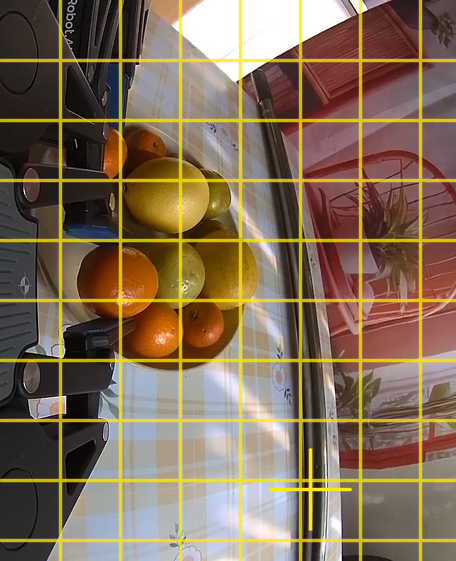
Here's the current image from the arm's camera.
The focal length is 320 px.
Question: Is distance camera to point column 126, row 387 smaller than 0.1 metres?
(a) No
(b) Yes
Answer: a

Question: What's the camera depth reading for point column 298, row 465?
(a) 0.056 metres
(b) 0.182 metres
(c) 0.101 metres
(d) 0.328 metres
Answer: d

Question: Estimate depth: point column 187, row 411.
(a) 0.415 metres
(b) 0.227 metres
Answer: b

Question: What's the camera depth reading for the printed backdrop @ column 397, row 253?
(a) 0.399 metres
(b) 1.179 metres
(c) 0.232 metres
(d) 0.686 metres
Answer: d

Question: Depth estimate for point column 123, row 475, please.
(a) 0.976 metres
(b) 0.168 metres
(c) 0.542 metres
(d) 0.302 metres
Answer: b

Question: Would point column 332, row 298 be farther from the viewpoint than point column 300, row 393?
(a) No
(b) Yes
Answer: b

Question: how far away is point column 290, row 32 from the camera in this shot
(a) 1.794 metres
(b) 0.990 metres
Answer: b

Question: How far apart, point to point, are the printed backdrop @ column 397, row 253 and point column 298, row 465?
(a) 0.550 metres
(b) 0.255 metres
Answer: a

